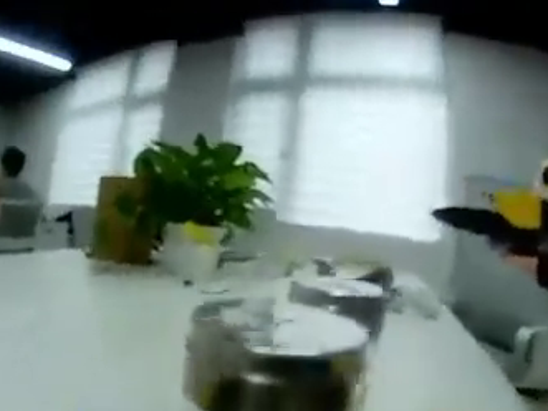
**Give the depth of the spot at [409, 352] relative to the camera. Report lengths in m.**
approximately 0.42 m

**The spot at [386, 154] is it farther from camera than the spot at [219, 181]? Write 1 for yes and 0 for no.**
1

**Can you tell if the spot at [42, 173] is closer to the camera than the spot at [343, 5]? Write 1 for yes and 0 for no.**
0

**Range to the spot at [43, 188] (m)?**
approximately 3.62 m

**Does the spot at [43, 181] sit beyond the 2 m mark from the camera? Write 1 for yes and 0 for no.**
1

